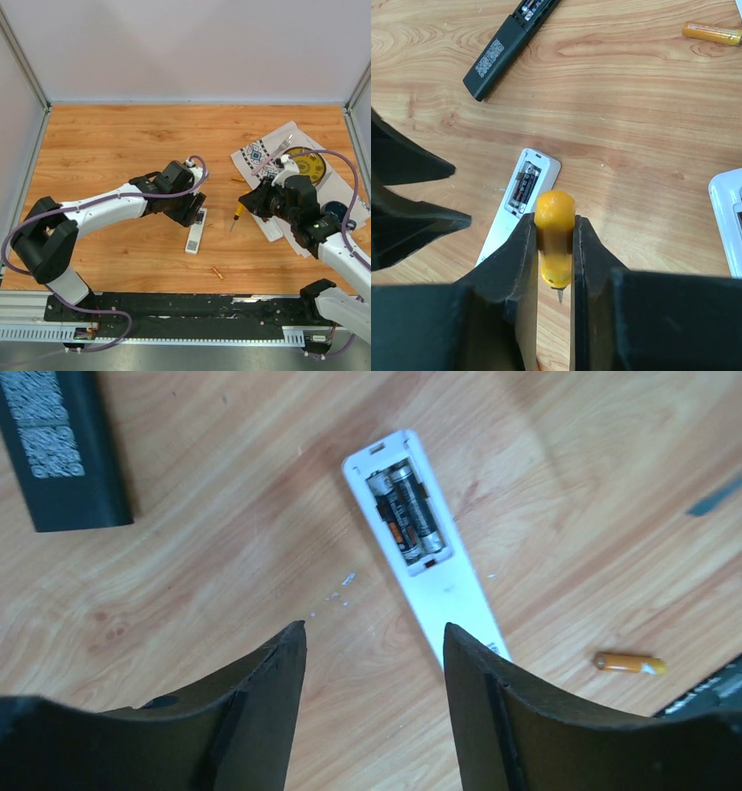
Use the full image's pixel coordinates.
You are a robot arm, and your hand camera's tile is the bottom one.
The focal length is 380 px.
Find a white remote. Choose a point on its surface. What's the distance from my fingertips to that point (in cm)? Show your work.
Where the fingertips would meet: pixel (373, 629), depth ~ 14.9 cm
White remote: pixel (455, 590), depth ~ 18.5 cm
Ahead = object depth - fingertip depth = 18.5 - 14.9 = 3.6 cm
Right of the fingertips ~ 3.9 cm
Down from the fingertips ~ -1.5 cm
Distance = sqrt(ahead**2 + right**2 + down**2) = sqrt(3.6**2 + 3.9**2 + (-1.5)**2) = 5.5 cm
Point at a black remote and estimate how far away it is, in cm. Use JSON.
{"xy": [57, 449], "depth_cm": 15.0}
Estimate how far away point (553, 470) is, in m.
0.194
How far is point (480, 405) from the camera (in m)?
0.180
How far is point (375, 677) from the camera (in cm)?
21.9
